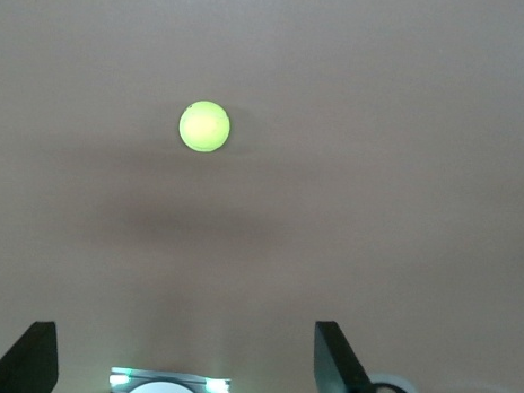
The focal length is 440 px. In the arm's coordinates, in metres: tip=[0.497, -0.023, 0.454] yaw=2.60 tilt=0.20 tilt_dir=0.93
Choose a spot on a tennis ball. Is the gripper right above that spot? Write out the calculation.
Tennis ball: at (204, 124)
Spot straight below the gripper: (212, 120)
Offset right in the picture ≈ -0.009 m
Offset up in the picture ≈ -0.006 m
Picture right, in the arm's axes = (cos(yaw), sin(yaw)) = (cos(2.60), sin(2.60)) = (-0.857, 0.516)
Picture up, in the arm's axes = (-sin(yaw), cos(yaw)) = (-0.516, -0.857)
Move = offset right × picture right + offset up × picture up = -0.009 × (-0.857, 0.516) + (-0.006) × (-0.516, -0.857) = (0.011, 0.000) m
Target = tip + move = (0.497, -0.023) + (0.011, 0.000) = (0.508, -0.023) m
Length of the move = √(0.011² + 0.000²) = 0.011 m
Lined up (within 0.02 m)? 0.011 < 0.02, so yes
